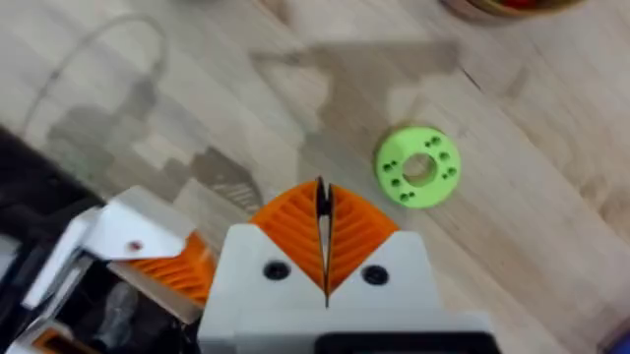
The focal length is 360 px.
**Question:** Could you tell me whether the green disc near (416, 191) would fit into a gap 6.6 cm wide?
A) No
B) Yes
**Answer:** A

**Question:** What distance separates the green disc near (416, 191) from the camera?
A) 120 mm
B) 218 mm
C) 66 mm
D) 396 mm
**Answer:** D

